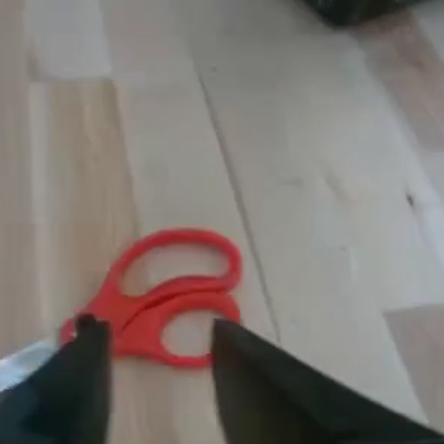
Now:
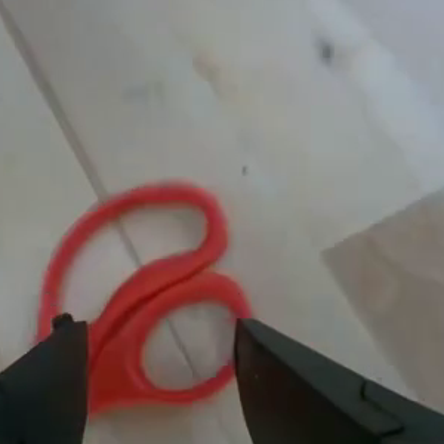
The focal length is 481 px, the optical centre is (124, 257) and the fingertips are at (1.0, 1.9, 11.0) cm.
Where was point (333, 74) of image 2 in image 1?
[412, 214]
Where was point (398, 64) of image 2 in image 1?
out of view
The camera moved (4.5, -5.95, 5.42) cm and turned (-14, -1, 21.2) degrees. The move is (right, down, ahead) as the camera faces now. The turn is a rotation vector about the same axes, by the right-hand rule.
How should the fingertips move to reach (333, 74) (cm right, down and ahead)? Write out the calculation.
Match in image 1: (412, 214)
Lens distortion: small
Corrected for the turn = (412, 214) rotated by (14, 1, -21.2) degrees = (387, -24)
Parallax in y = -24 - 74 = -98 px
Pixels from centre = -24 - 257 = -281 px
Depth = (focal length × move down - pixels from centre × move ahead) / parallax = (481 × (-5.95) - (-281) × 5.42) / (-98) = (-2861.95 - (-1523.02)) / (-98) = -1338.93 / (-98) = 13.7 cm
Right of the camera = (x - centre x) × depth / focal length = (333 - 124) × 13.7 / 481 = 6.0 cm
Down from the camera = (y - centre y) × depth / focal length = (74 - 257) × 13.7 / 481 = -5.2 cm
Offset = (right, down, depth) - fingertips = (6.0, -5.2, 13.7) - (1.0, 1.9, 11.0) = (5.0, -7.1, 2.7) cm
Between the fingers? no
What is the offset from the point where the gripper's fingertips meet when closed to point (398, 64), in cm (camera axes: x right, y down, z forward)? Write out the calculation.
Match in image 1: out of view, so can't triangulate
Depth ≈ 13.2 cm
Right of the camera = (x - centre x) × depth / focal length = (398 - 124) × 13.2 / 481 = 7.5 cm
Down from the camera = (y - centre y) × depth / focal length = (64 - 257) × 13.2 / 481 = -5.3 cm
Offset = (right, down, depth) - fingertips = (7.5, -5.3, 13.2) - (1.0, 1.9, 11.0) = (6.5, -7.2, 2.2) cm
Between the fingers? no
